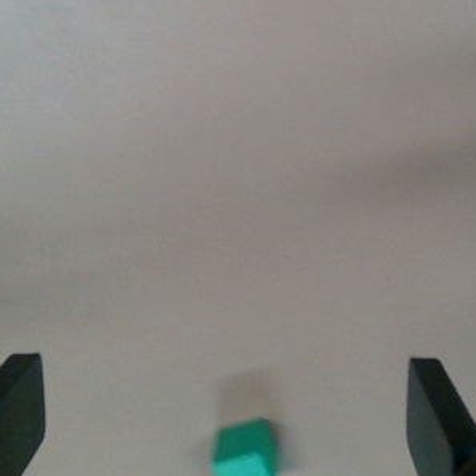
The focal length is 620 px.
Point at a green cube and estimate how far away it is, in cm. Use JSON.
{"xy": [246, 449], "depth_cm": 56.8}
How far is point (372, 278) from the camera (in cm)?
56.2
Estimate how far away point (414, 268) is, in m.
0.558
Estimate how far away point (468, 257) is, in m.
0.554
